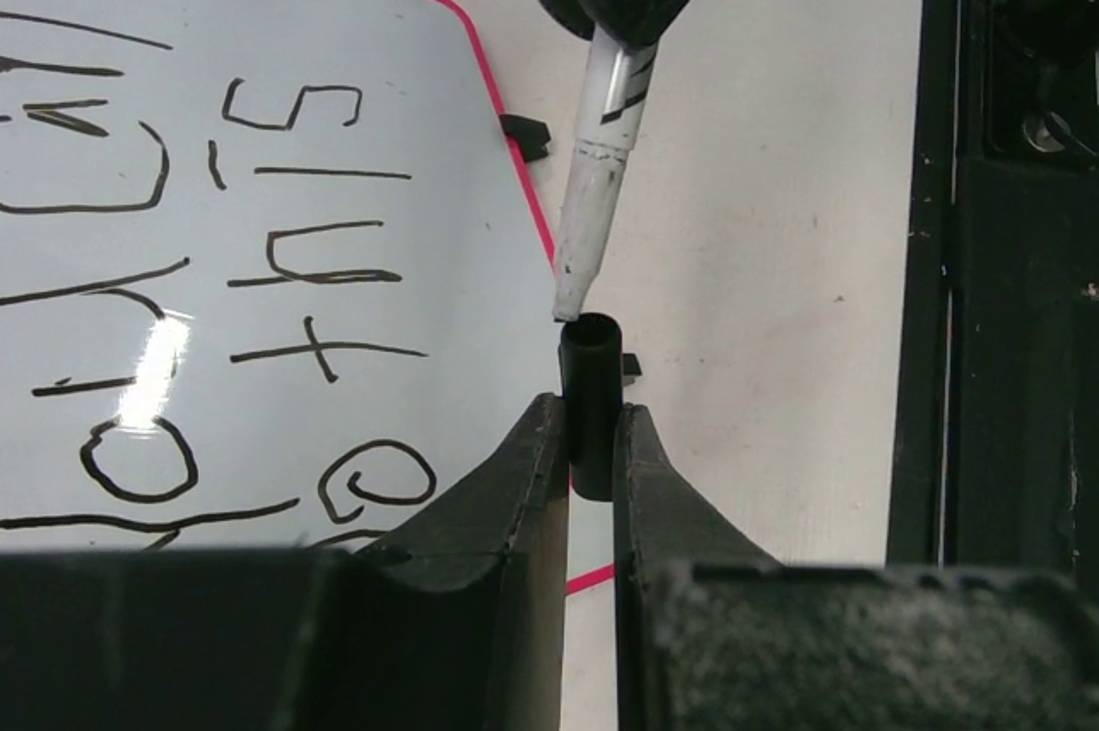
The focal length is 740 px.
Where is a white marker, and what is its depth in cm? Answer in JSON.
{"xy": [621, 69], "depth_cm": 10.7}
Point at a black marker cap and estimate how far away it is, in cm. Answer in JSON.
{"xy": [590, 340], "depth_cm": 13.0}
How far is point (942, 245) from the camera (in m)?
0.44
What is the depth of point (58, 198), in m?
0.28
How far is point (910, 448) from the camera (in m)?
0.41
